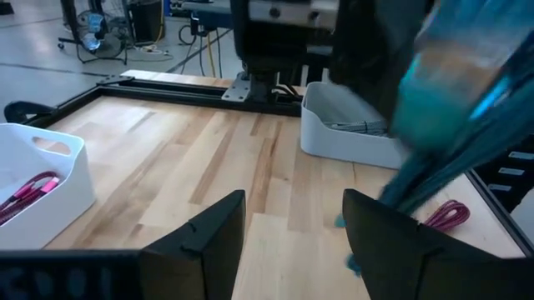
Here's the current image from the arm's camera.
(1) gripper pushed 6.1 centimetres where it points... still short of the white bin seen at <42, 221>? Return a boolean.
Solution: True
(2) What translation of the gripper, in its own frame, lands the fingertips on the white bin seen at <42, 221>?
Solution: 24.3 centimetres left / 10.3 centimetres down / 13.5 centimetres forward
